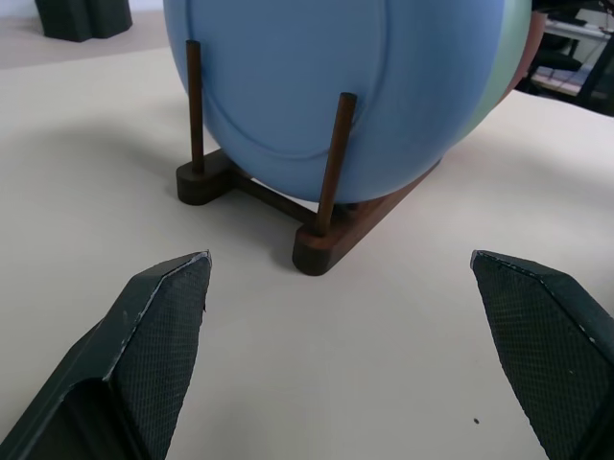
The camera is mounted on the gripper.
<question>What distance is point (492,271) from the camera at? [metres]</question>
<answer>0.091 metres</answer>
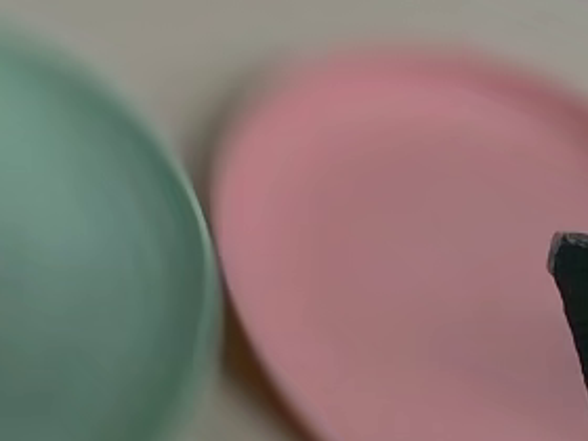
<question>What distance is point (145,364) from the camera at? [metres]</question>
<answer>0.212 metres</answer>
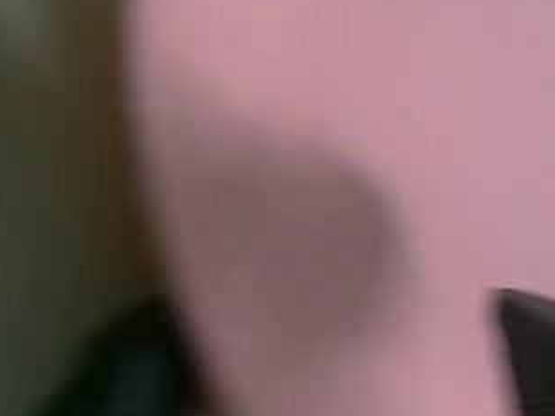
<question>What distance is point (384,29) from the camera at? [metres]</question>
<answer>0.134 metres</answer>
